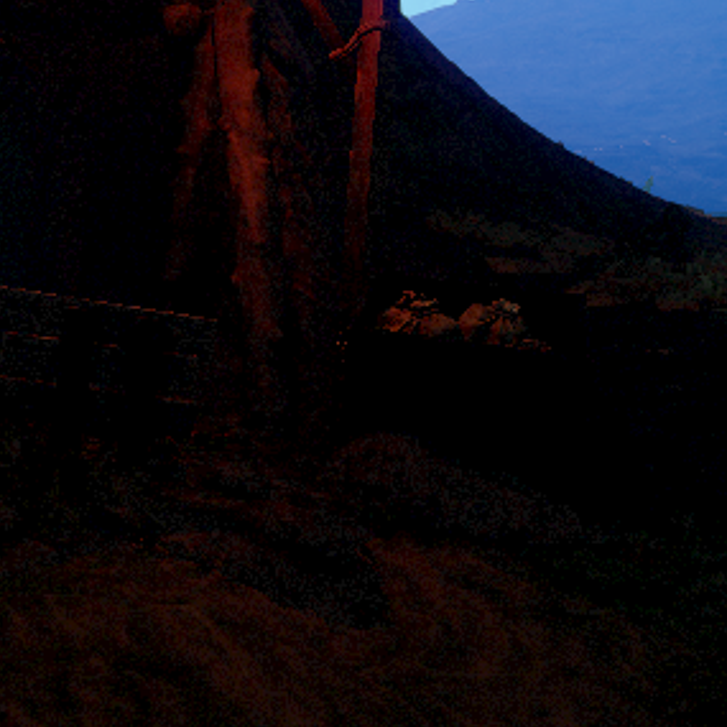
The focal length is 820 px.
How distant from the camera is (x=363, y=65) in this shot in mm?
6338

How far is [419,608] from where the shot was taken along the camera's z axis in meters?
3.91

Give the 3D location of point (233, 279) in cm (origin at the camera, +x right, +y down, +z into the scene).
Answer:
(-117, -72, 694)

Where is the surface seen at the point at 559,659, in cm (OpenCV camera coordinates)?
(80, 127, 366)

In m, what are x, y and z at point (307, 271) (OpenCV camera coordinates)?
(-0.56, -0.81, 7.24)

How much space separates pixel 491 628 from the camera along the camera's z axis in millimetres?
3819

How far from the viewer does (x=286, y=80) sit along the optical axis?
8196 millimetres

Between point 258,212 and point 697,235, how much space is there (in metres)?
6.32

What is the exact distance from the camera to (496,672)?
3.41 m

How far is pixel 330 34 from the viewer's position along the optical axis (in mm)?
6294

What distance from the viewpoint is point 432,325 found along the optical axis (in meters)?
5.40

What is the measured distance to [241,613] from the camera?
3.12m

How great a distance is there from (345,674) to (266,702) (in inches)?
20.6

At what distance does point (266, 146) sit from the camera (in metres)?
7.48
